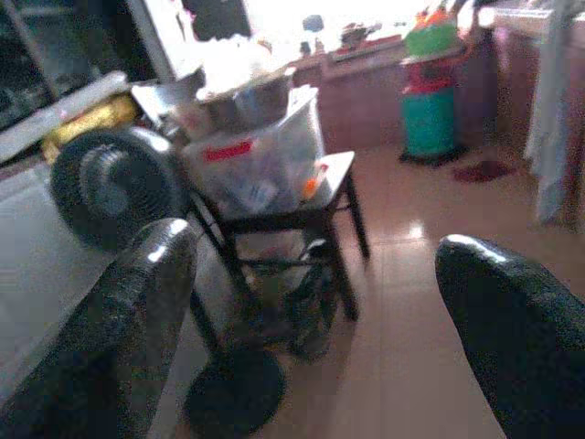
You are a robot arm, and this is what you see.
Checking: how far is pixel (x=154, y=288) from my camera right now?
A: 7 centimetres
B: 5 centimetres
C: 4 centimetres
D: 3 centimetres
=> A
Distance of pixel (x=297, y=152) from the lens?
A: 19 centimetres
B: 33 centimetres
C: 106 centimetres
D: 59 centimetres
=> C
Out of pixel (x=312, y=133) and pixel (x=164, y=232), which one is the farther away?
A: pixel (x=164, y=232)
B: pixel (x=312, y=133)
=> B
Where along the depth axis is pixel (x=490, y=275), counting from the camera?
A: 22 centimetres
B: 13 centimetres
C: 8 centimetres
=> C
